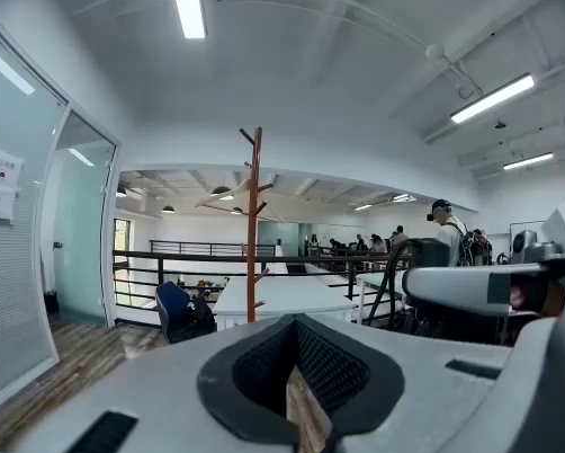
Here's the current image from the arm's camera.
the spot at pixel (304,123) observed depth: 7 feet.
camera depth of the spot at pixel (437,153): 9 feet.
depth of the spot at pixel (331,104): 8 feet.
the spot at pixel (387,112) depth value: 8 feet.
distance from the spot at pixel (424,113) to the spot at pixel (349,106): 5 feet.
